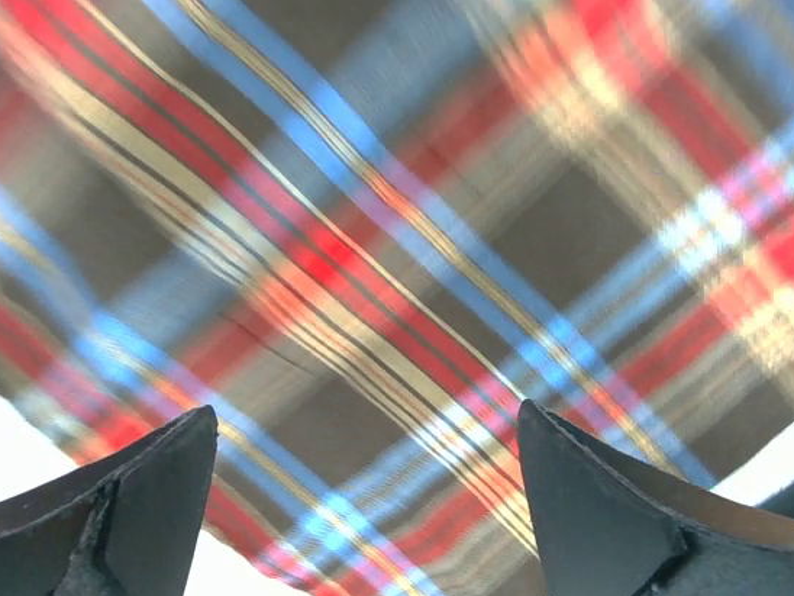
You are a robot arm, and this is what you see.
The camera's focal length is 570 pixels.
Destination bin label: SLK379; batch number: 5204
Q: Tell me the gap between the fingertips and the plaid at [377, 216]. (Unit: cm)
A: 8.1
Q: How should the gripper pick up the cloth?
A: Pinch a fold gently
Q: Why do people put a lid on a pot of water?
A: To make it boil faster
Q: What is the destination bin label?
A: SLK379
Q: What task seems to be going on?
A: Possibly picking up or handling cloth
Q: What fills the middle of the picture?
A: It is a piece of plaid fabric.
